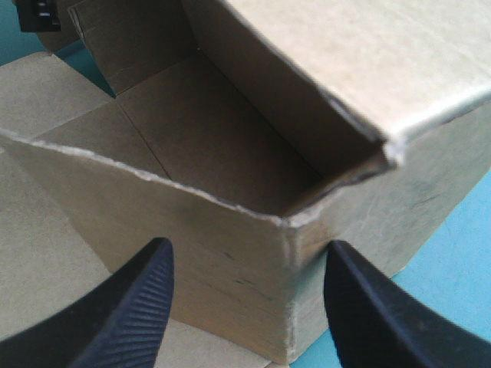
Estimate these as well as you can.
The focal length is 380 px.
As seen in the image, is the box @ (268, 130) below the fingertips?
No.
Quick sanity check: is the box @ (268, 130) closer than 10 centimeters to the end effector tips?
No.
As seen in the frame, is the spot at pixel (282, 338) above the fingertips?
No.
